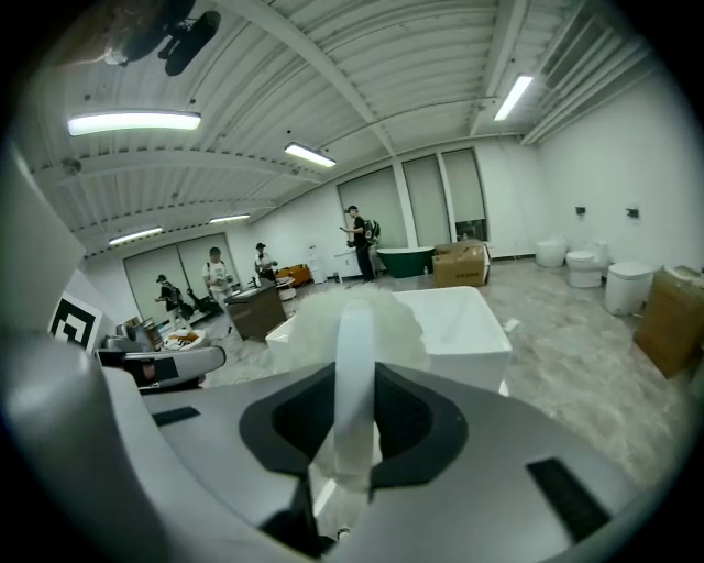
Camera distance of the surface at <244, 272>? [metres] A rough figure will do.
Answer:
5.4 meters
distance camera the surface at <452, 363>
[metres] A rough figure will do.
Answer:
0.6 meters
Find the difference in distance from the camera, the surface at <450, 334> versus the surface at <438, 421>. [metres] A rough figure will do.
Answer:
1.1 meters
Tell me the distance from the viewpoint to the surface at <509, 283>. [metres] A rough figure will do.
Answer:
2.0 meters
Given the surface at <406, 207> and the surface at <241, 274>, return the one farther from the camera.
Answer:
the surface at <241, 274>
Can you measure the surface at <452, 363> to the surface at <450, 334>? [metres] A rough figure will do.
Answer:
0.7 meters
